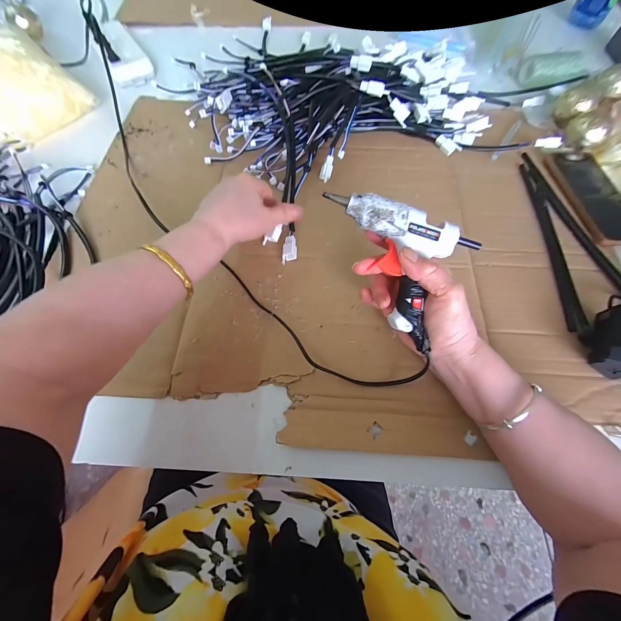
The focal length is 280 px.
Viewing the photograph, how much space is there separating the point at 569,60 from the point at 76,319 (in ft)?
2.731

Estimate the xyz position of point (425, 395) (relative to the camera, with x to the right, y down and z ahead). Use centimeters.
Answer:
(11.6, 8.5, 28.6)

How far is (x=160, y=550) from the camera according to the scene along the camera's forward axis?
0.595 ft

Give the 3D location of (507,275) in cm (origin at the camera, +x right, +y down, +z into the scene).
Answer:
(24.3, -4.2, 34.9)

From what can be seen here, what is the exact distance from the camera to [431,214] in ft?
1.344

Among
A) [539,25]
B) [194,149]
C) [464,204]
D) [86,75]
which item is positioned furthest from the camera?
[539,25]

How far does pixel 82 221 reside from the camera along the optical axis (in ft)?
1.275

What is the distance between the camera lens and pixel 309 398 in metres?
0.294

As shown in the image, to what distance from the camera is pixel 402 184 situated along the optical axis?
42.8 centimetres

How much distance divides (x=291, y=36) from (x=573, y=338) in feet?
2.558

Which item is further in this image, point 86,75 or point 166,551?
point 86,75

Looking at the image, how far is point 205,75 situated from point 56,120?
274 millimetres

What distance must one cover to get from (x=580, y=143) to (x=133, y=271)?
2.136 feet

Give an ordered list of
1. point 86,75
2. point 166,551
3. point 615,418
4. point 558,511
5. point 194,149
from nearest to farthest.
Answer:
point 166,551 < point 558,511 < point 615,418 < point 194,149 < point 86,75

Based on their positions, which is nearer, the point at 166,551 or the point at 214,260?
the point at 166,551

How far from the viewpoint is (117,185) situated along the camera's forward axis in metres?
0.422

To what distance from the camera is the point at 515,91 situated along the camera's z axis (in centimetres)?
53.6

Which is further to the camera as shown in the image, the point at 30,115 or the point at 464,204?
the point at 30,115

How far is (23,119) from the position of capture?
0.458 m

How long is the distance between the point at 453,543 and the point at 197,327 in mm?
1045

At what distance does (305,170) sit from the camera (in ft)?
1.347

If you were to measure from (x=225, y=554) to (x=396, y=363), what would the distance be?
0.211 m

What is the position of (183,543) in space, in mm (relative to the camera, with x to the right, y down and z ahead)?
(-82, 151, 184)
